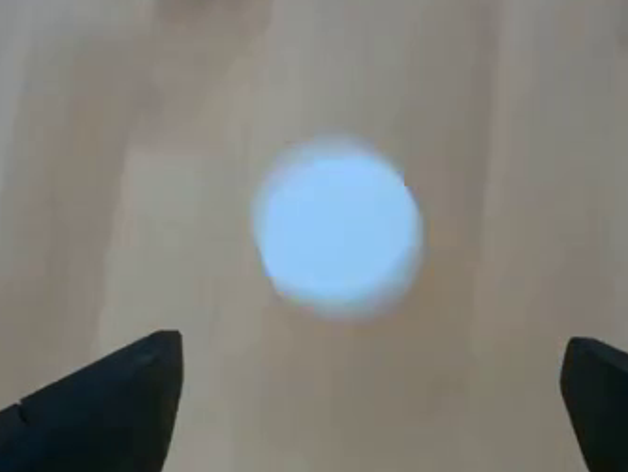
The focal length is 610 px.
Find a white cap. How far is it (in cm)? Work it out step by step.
Pixel: (337, 228)
Edges: (259, 247), (417, 207)
Span in pixels = sqrt((417 - 259)^2 + (247 - 207)^2) = 163 px
True span ≈ 4.5 cm
Distance = focal length * true span / span in pixels = 610 * 4.5 / 163 = 16.8 cm
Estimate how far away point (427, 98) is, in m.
0.239
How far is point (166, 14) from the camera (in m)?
0.250
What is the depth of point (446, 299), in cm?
22.7
